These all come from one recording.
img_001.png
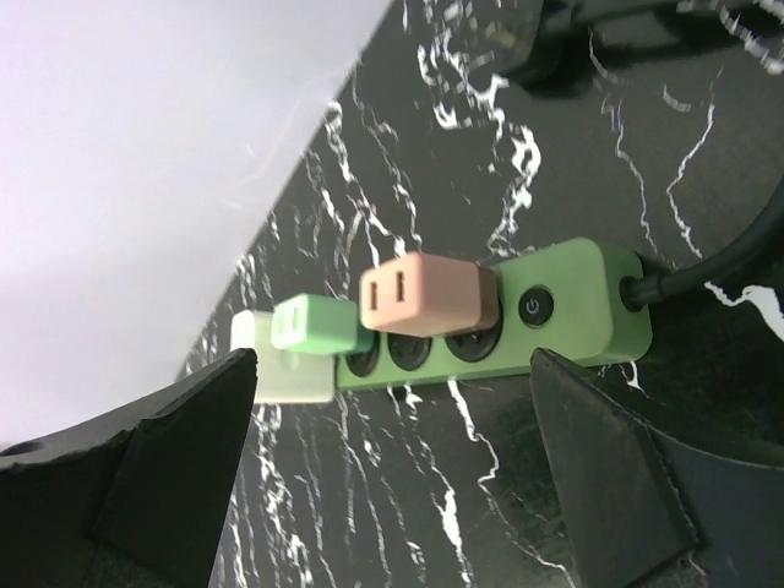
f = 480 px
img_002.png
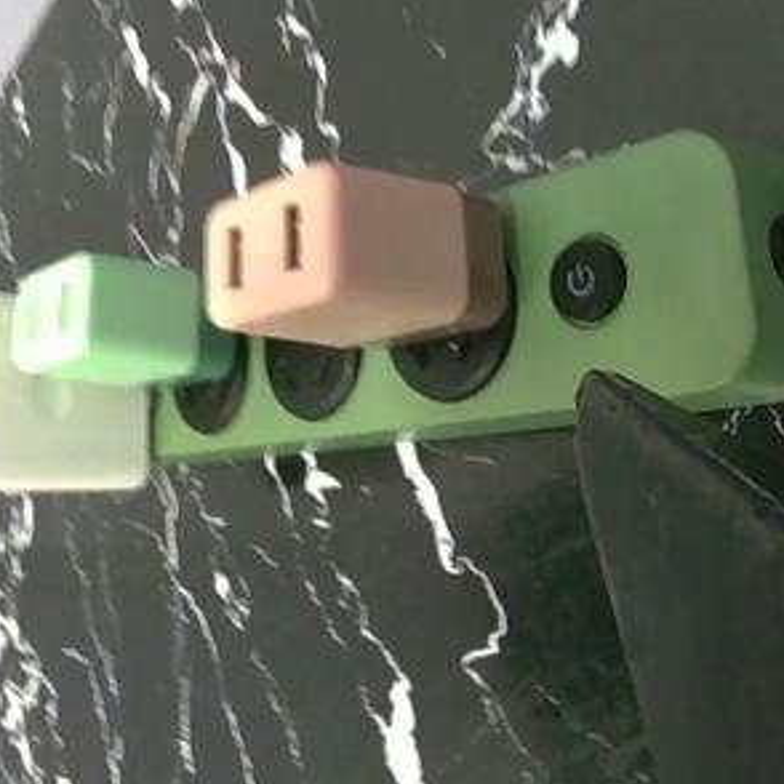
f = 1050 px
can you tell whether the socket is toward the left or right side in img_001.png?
right
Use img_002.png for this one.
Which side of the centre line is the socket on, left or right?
right
